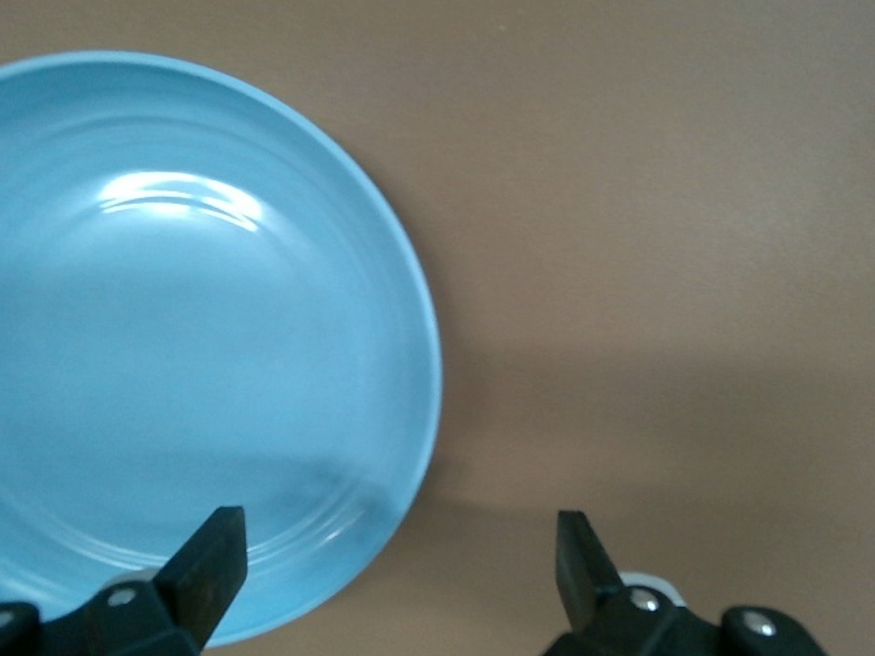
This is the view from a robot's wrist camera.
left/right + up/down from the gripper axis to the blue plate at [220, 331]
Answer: left: 6.8cm, up: 5.6cm
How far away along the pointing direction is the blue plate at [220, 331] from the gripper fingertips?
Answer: around 3.2cm
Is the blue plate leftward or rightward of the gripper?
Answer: left
